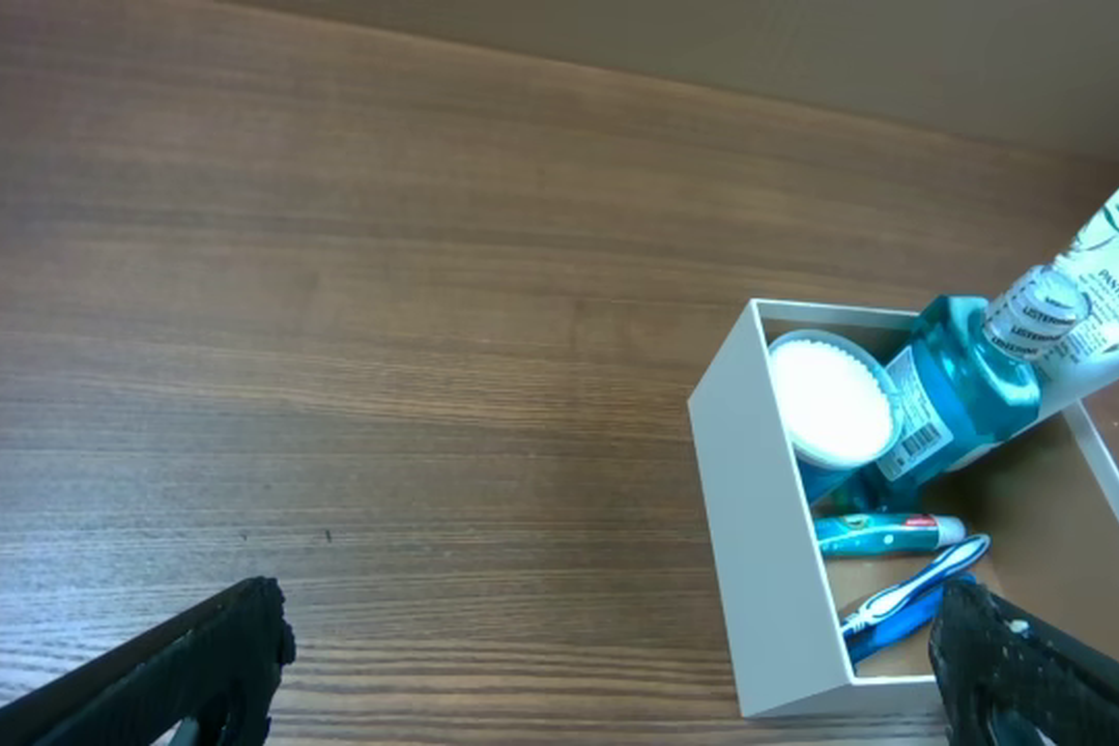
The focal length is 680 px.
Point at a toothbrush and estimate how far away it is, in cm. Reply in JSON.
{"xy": [958, 558], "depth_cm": 38.0}
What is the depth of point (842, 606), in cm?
37.3
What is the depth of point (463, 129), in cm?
51.8
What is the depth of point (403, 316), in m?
0.412
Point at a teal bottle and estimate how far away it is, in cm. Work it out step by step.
Pixel: (964, 371)
Edges: (905, 349), (1025, 425)
Span in pixels = sqrt((1025 - 905)^2 + (425 - 349)^2) = 142 px
True span: about 6.7 cm
Distance = focal length * true span / span in pixels = 680 * 6.7 / 142 = 32.1 cm
